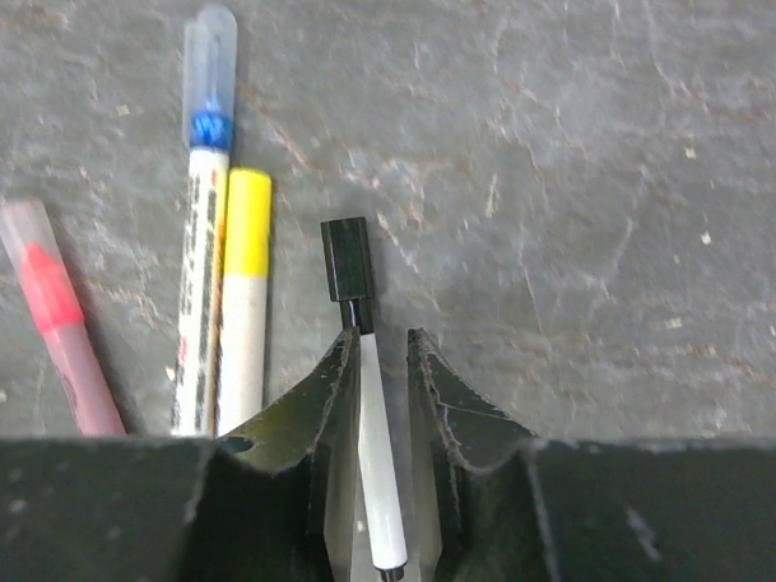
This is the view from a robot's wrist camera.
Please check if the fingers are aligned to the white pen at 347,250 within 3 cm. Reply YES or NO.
YES

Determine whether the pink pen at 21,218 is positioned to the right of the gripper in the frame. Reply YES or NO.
NO

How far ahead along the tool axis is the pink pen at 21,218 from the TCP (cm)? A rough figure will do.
3

